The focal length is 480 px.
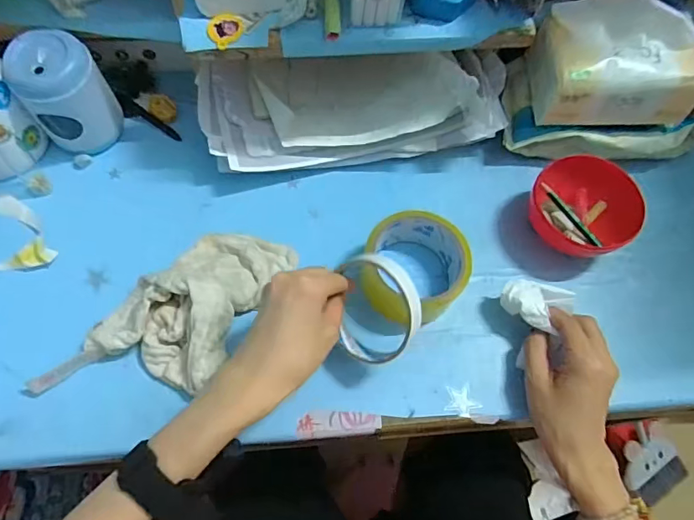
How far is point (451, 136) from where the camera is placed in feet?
1.661

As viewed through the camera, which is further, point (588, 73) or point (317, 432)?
point (588, 73)

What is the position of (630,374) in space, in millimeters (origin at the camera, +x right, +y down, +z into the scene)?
(338, 138, 580)

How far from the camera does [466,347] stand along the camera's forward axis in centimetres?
43.7

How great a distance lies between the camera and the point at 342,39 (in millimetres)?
397

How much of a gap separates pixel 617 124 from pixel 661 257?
149 millimetres

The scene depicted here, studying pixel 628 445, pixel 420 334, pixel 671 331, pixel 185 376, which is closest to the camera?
pixel 185 376

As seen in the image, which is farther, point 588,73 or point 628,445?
point 628,445

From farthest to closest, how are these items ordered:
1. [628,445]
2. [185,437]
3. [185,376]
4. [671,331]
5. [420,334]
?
[628,445] → [671,331] → [420,334] → [185,376] → [185,437]

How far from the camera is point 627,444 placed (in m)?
1.060

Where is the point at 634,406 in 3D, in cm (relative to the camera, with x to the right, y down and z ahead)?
(34.4, 17.7, 58.2)

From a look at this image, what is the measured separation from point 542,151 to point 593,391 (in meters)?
0.252

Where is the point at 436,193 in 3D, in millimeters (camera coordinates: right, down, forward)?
(92, -68, 504)

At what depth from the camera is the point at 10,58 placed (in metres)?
0.410

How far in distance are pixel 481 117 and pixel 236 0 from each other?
0.843ft

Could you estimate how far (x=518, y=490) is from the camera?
60.9 cm

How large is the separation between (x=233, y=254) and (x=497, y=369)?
26.0 cm

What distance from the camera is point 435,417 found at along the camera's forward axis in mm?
407

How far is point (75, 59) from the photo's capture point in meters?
0.420

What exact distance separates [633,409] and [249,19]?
60.0 centimetres

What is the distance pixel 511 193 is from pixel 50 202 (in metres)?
0.464

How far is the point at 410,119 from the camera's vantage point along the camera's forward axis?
480mm

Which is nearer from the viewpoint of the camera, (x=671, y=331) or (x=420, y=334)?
(x=420, y=334)
